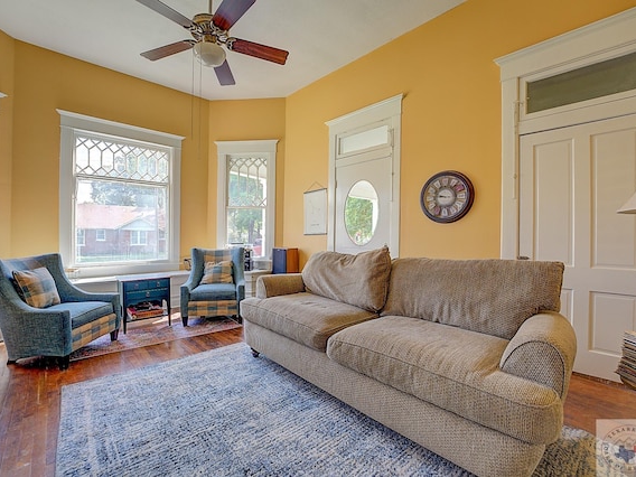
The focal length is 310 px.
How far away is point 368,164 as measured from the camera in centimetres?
400

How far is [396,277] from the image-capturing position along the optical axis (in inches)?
96.8

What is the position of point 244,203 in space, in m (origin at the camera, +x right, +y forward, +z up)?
(-1.24, 5.16, 0.59)

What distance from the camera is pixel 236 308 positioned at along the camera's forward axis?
384 centimetres

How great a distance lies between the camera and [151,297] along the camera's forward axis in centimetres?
368

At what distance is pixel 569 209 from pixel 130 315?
4.51 metres

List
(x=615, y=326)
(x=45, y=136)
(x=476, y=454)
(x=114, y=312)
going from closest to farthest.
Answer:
(x=476, y=454) → (x=615, y=326) → (x=114, y=312) → (x=45, y=136)

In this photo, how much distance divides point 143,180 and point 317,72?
300 cm

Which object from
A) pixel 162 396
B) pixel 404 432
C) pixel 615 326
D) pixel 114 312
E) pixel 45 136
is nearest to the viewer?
pixel 404 432

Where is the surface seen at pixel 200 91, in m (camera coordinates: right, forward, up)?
(-1.86, 4.82, 2.33)

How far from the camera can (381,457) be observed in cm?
157

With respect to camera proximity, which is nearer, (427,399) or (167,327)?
(427,399)

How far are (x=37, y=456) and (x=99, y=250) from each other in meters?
3.23

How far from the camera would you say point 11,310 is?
2.42 meters

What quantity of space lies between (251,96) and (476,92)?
135 inches

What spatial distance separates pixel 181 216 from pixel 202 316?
1885mm

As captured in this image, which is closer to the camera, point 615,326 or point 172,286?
point 615,326

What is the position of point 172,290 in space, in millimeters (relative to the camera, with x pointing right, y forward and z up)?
(-2149, 4478, -768)

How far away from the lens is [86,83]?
13.1 ft

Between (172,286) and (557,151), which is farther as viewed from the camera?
(172,286)

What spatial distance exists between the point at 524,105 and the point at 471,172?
2.23 feet

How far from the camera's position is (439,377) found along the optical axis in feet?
4.80

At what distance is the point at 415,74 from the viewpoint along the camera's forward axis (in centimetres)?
353
